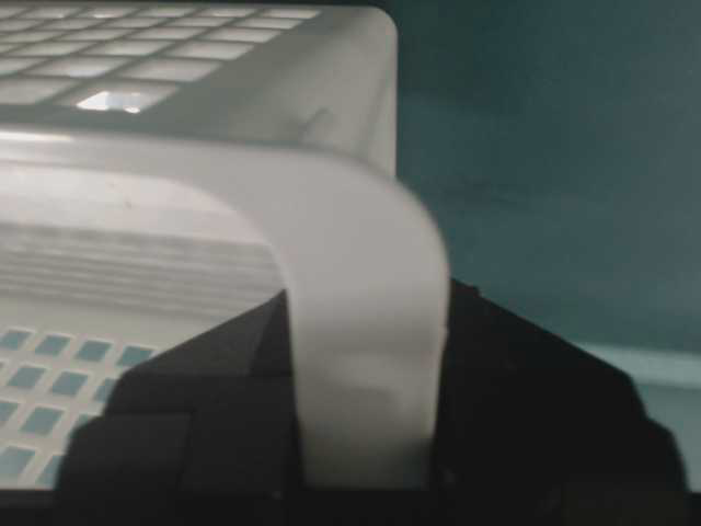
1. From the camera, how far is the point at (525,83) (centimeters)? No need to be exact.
Approximately 19 centimeters.
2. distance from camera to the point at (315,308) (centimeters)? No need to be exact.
Approximately 8 centimeters.
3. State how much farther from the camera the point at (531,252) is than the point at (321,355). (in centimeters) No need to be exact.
Approximately 14 centimeters.
